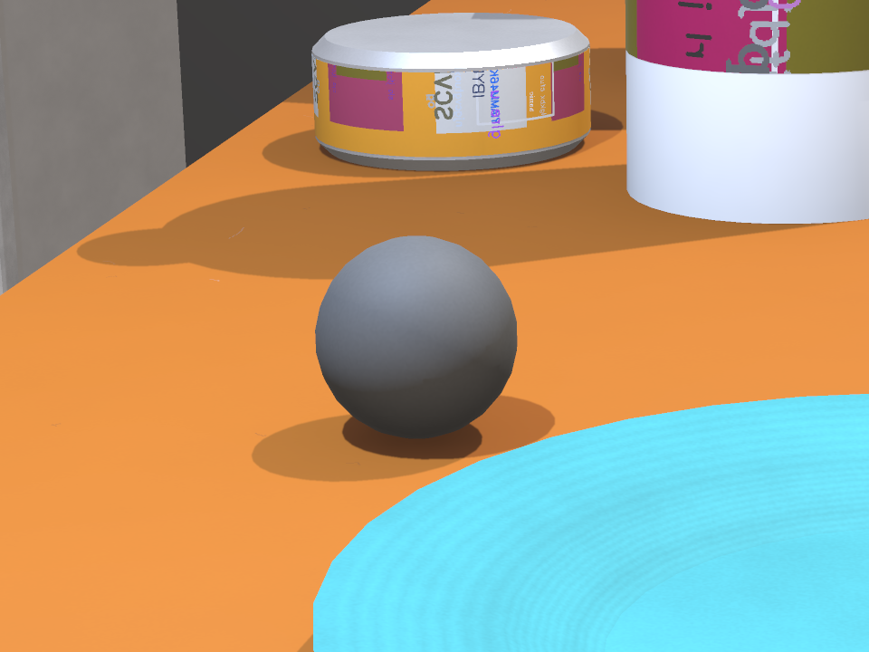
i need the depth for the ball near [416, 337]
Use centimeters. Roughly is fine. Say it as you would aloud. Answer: Forty-seven centimetres
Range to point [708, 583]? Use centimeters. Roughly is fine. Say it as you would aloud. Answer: Forty centimetres
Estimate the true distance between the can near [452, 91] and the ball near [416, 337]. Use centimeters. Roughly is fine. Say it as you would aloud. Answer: Twenty-six centimetres
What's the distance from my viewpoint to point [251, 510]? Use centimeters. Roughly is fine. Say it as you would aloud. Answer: Forty-five centimetres
